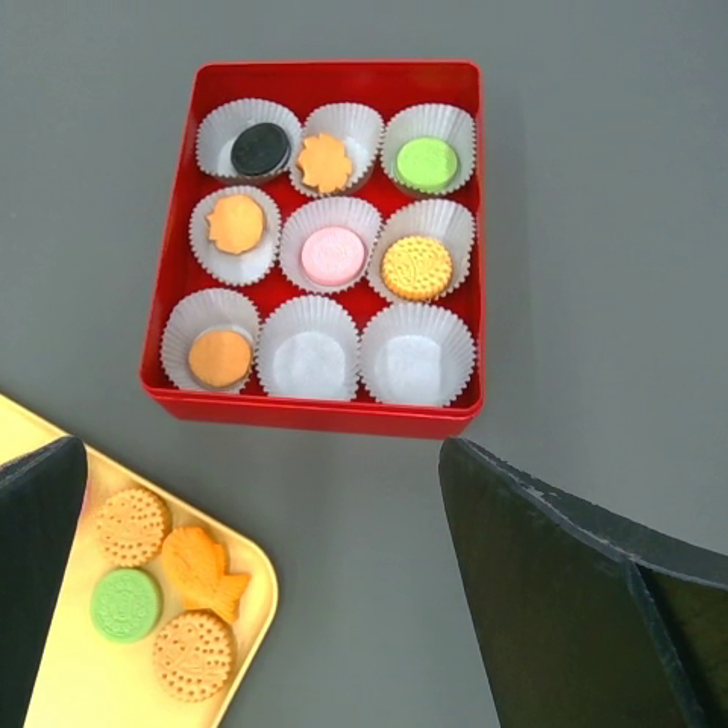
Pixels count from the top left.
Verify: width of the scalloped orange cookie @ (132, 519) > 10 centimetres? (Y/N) N
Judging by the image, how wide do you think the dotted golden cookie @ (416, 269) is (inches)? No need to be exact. 2
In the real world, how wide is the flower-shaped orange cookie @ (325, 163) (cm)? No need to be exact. 3
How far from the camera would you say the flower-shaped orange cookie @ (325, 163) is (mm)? 435
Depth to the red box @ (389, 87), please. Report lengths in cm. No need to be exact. 43
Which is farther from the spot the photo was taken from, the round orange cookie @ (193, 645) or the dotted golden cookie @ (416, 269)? dotted golden cookie
